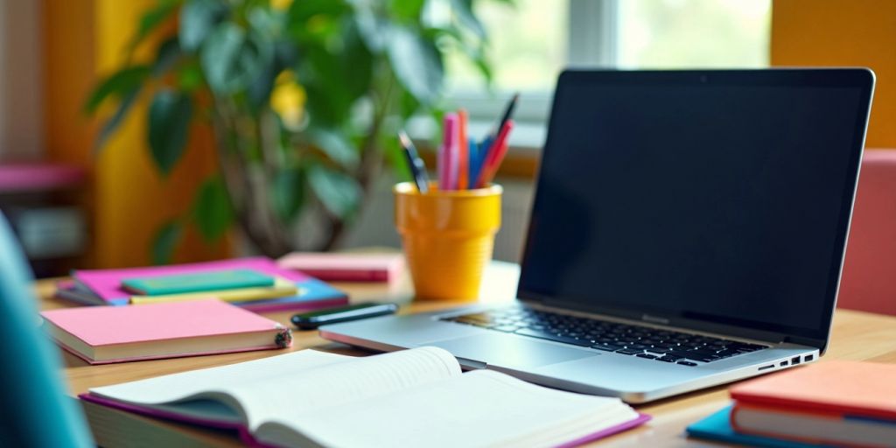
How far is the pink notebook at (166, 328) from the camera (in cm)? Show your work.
Edge pixels: (52, 339), (280, 323)
Actual size across the line of sight ≈ 19.7 cm
Size in pixels = √((280 - 52)² + (339 - 323)²) = 229 px
Focal length ≈ 1110 px
Distance = focal length × actual size / size in pixels = 1110 × 19.7 / 229 = 95.5 cm
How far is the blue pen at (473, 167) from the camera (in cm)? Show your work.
Edge pixels: (474, 139), (470, 189)
Actual size across the line of sight ≈ 5.5 cm
Size in pixels = √((474 - 470)² + (189 - 139)²) = 50 px
Distance = focal length × actual size / size in pixels = 1110 × 5.5 / 50 = 122.1 cm
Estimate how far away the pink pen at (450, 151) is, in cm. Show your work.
Edge pixels: (451, 112), (448, 191)
Actual size across the line of sight ≈ 8.7 cm
Size in pixels = √((451 - 448)² + (191 - 112)²) = 79 px
Distance = focal length × actual size / size in pixels = 1110 × 8.7 / 79 = 122.2 cm
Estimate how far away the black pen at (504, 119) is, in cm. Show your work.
Edge pixels: (517, 92), (495, 139)
Actual size across the line of sight ≈ 5.8 cm
Size in pixels = √((517 - 495)² + (139 - 92)²) = 52 px
Distance = focal length × actual size / size in pixels = 1110 × 5.8 / 52 = 123.8 cm
